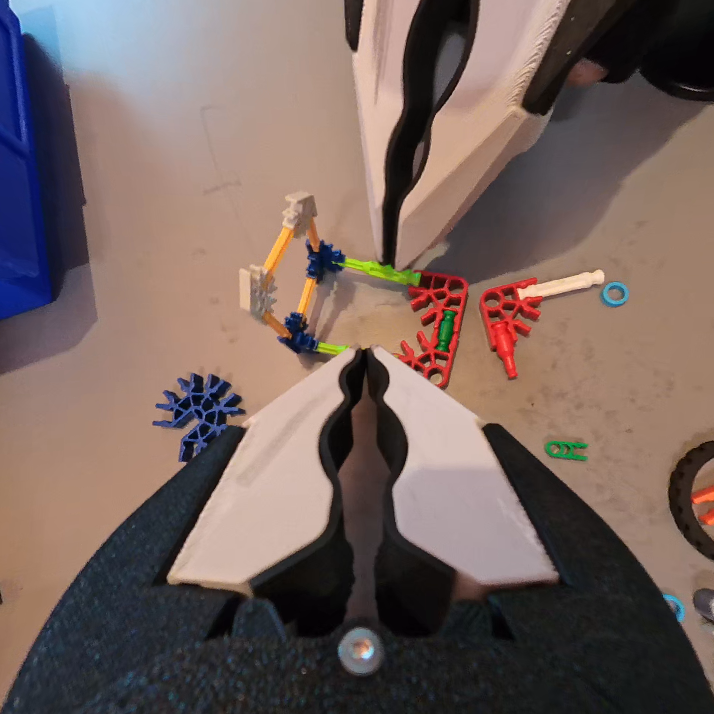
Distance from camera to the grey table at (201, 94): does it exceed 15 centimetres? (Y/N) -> Y
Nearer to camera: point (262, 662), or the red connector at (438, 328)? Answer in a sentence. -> Looking at point (262, 662) and the red connector at (438, 328), what sits nearer the lens is point (262, 662).
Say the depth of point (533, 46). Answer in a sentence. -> From where the picture was taken, point (533, 46) is about 10.3 centimetres away.
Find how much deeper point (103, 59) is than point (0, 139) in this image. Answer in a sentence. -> From the viewpoint, point (103, 59) is farther than point (0, 139) by approximately 6.3 centimetres.
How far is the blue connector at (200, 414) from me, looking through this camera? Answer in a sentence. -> Measured from the camera, the blue connector at (200, 414) is 17.0 centimetres away.
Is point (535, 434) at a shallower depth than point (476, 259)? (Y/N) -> Y
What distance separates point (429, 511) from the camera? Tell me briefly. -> Point (429, 511) appears at a camera distance of 7.2 centimetres.
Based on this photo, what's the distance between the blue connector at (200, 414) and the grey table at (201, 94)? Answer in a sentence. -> The straight-line distance between the blue connector at (200, 414) and the grey table at (201, 94) is 16.9 centimetres.
